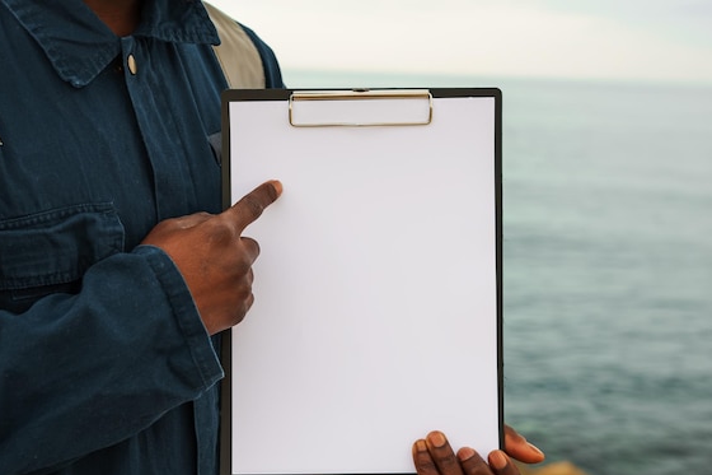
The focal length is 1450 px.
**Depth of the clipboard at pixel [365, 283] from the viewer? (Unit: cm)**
119.4 cm.

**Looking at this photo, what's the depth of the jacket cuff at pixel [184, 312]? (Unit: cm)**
108.4 cm.

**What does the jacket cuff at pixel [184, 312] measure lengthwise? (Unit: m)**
0.112 m.

